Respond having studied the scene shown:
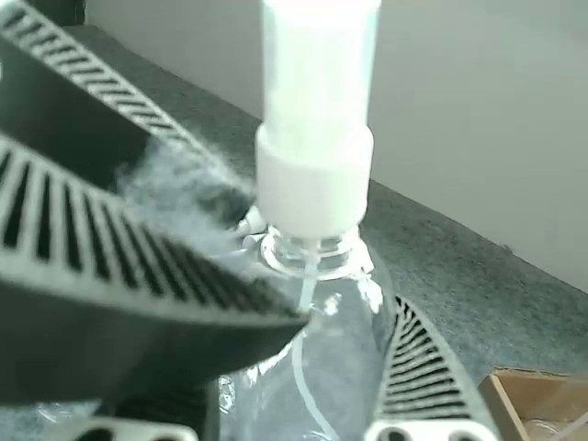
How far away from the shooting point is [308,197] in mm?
81

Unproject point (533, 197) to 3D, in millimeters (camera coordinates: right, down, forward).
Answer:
(227, -23, 413)

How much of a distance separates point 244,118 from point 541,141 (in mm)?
338

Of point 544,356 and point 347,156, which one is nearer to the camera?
point 347,156

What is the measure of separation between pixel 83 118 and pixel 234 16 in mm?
487

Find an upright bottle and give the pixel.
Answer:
(322, 387)

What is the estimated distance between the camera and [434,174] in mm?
456

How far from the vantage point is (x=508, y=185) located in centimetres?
42.0

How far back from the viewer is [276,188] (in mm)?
84

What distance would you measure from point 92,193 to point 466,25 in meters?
0.418

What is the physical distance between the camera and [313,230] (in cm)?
8.6

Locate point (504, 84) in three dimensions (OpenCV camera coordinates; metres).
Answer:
(0.188, -0.129, 0.391)

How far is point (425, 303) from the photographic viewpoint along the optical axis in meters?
0.336

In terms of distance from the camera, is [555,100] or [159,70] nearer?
[555,100]

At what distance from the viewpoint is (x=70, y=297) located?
4.4cm

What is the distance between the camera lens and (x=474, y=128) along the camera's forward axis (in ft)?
1.370

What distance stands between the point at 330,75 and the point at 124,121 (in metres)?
0.053

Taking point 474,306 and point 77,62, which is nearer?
point 77,62
